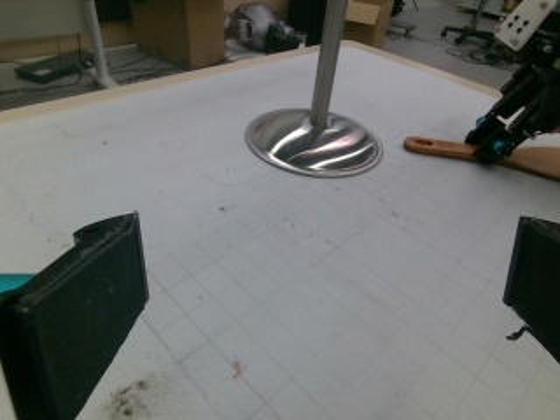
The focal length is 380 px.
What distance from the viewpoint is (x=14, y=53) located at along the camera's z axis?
2092mm

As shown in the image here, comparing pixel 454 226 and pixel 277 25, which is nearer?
pixel 454 226

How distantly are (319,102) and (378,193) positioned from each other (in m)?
0.113

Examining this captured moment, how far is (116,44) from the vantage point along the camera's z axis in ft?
8.102

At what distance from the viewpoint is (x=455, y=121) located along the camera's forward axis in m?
0.493

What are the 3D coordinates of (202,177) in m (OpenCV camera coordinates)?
(-0.070, -0.029, 0.346)

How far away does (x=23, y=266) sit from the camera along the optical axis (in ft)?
0.823

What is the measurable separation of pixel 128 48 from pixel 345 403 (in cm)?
278.3

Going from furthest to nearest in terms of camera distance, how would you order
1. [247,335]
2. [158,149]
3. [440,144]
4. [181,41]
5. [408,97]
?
1. [181,41]
2. [408,97]
3. [440,144]
4. [158,149]
5. [247,335]

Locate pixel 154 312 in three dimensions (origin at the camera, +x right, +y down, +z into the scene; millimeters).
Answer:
(-76, 62, 232)

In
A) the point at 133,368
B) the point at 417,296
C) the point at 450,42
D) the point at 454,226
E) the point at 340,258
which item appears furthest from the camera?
the point at 450,42

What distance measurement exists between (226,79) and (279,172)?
0.784 ft

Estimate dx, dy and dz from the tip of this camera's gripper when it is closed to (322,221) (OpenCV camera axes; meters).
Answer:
(0.023, 0.002, 0.199)

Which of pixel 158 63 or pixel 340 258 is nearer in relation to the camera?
pixel 340 258

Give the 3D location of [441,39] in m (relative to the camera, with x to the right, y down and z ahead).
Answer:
(1.476, -1.556, 3.413)

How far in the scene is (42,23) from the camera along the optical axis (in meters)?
1.700

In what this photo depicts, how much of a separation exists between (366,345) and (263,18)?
2668 millimetres

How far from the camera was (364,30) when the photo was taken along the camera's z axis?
2553 millimetres

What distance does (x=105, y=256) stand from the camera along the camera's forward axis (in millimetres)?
71

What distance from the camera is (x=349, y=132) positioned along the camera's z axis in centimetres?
42.8

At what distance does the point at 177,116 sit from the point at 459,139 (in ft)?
1.099

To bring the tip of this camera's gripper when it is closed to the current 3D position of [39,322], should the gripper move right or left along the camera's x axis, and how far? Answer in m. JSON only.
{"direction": "left", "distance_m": 0.046}

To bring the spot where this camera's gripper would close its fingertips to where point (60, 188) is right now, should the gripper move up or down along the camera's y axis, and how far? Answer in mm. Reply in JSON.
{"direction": "up", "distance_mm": 26}

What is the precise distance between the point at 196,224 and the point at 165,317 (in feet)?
0.279

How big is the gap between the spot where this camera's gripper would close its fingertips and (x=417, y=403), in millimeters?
144

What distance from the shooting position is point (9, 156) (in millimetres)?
346

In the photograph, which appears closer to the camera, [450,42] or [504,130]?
[504,130]
